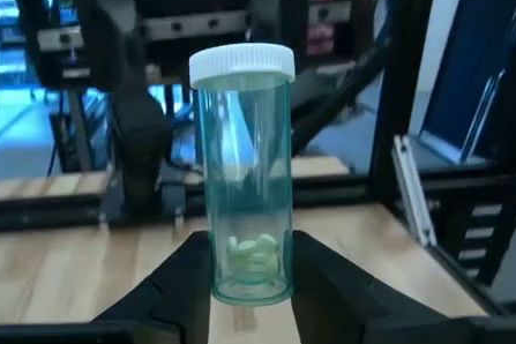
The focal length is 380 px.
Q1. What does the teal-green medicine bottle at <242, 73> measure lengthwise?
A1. Best guess, 6.5 cm.

